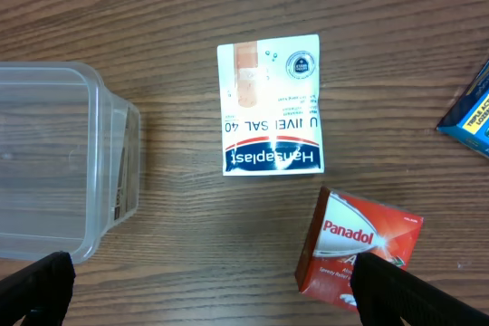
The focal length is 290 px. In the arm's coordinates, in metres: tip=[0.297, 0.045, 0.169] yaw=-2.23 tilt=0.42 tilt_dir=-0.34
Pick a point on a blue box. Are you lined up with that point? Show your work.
Blue box: at (478, 103)
Where the gripper would land: (236, 194)
Error right in the picture ≈ 0.176 m
Error up in the picture ≈ 0.075 m
Picture right, in the arm's axes = (cos(yaw), sin(yaw)) = (cos(-2.23), sin(-2.23)) = (-0.612, -0.790)
Picture up, in the arm's axes = (-sin(yaw), cos(yaw)) = (0.790, -0.612)
Move = error right × picture right + error up × picture up = 0.176 × (-0.612, -0.790) + 0.075 × (0.790, -0.612) = (-0.048, -0.185) m
Goal = tip + move = (0.297, 0.045) + (-0.048, -0.185) = (0.249, -0.140) m
Distance to move = √((-0.048)² + (-0.185)²) = 0.191 m
Lined up (within 0.02 m)? 0.191 ≥ 0.02, so no
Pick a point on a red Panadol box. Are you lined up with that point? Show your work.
Red Panadol box: at (366, 244)
Where the gripper would land: (236, 194)
Error right in the picture ≈ 0.102 m
Error up in the picture ≈ -0.032 m
Picture right, in the arm's axes = (cos(yaw), sin(yaw)) = (cos(-2.23), sin(-2.23)) = (-0.612, -0.790)
Picture up, in the arm's axes = (-sin(yaw), cos(yaw)) = (0.790, -0.612)
Move = error right × picture right + error up × picture up = 0.102 × (-0.612, -0.790) + (-0.032) × (0.790, -0.612) = (-0.088, -0.061) m
Goal = tip + move = (0.297, 0.045) + (-0.088, -0.061) = (0.209, -0.016) m
Distance to move = √((-0.088)² + (-0.061)²) = 0.107 m
Lined up (within 0.02 m)? 0.107 ≥ 0.02, so no
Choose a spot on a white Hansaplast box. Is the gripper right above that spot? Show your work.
White Hansaplast box: at (271, 103)
Where the gripper would land: (236, 194)
Error right in the picture ≈ 0.029 m
Error up in the picture ≈ 0.077 m
Picture right, in the arm's axes = (cos(yaw), sin(yaw)) = (cos(-2.23), sin(-2.23)) = (-0.612, -0.790)
Picture up, in the arm's axes = (-sin(yaw), cos(yaw)) = (0.790, -0.612)
Move = error right × picture right + error up × picture up = 0.029 × (-0.612, -0.790) + 0.077 × (0.790, -0.612) = (0.043, -0.070) m
Goal = tip + move = (0.297, 0.045) + (0.043, -0.070) = (0.340, -0.025) m
Distance to move = √(0.043² + (-0.070)²) = 0.082 m
Lined up (within 0.02 m)? 0.082 ≥ 0.02, so no
